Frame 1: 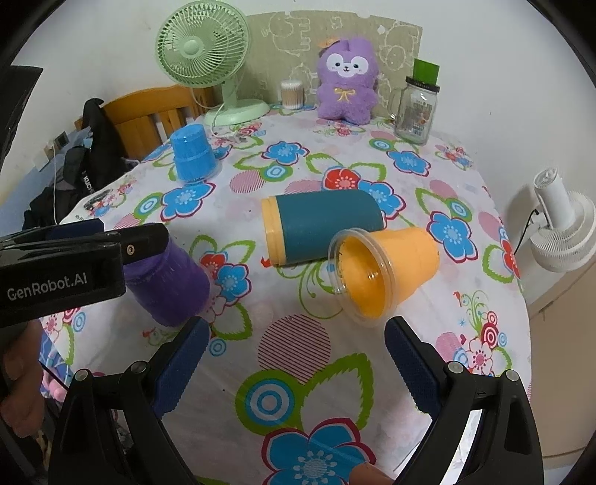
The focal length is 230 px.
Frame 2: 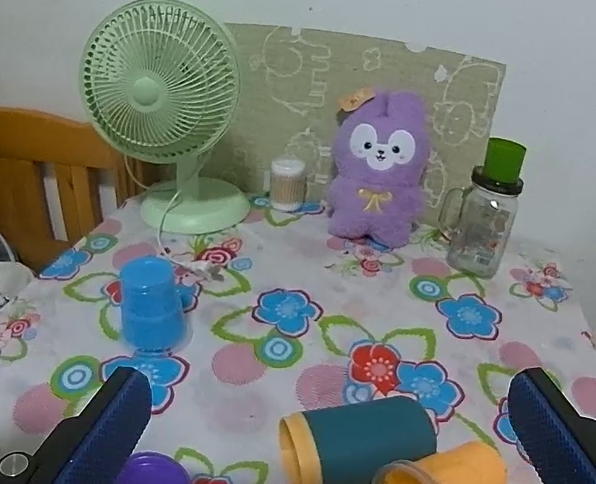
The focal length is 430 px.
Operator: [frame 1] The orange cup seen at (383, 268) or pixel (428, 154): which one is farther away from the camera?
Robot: Pixel (428, 154)
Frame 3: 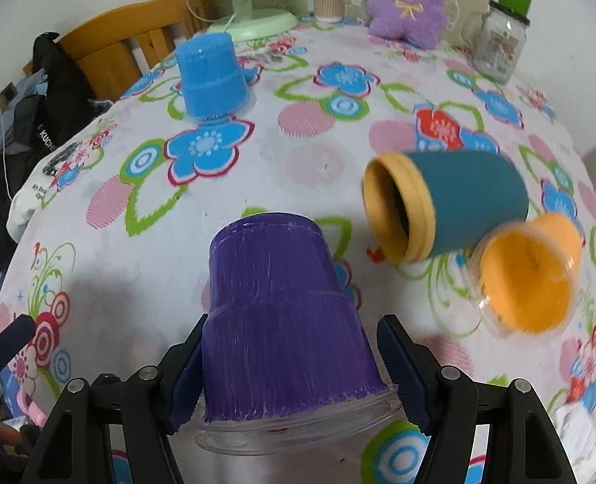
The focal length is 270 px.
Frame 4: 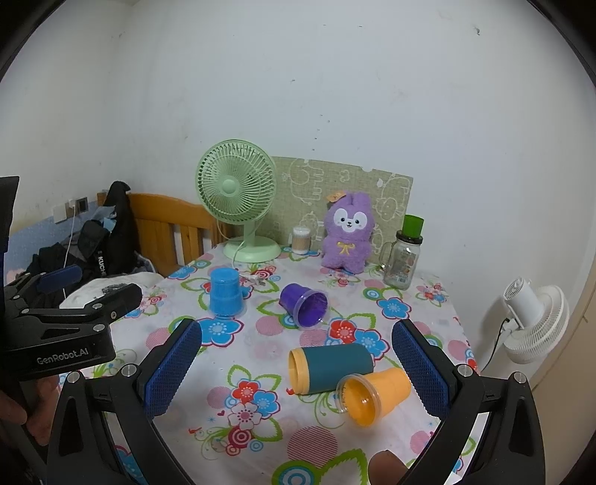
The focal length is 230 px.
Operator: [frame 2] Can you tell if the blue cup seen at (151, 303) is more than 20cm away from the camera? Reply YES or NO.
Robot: YES
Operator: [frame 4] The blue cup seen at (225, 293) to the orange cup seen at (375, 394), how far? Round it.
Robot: 29cm
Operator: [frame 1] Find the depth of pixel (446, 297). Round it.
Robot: 20cm
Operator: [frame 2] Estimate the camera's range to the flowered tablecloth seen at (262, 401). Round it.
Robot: 37cm
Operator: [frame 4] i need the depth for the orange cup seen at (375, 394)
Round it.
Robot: 20cm
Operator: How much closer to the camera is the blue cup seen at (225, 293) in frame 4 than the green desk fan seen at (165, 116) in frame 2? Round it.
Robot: 10cm
